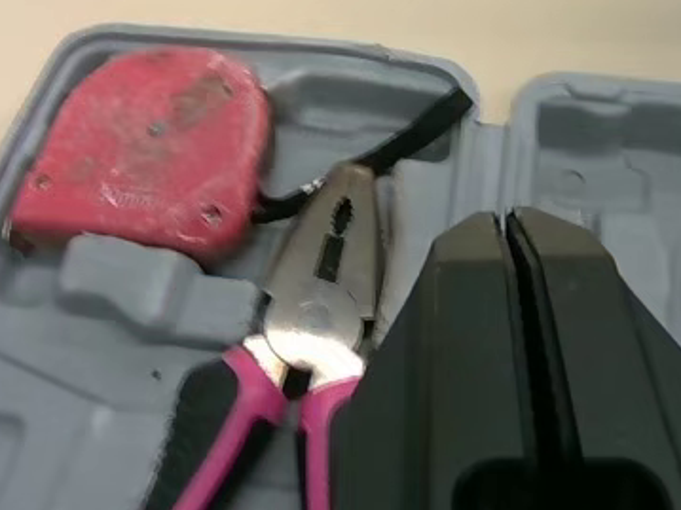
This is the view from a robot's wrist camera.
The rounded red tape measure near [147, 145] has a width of 2.2 in.
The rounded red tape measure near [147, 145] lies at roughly 7.4 in from the camera.
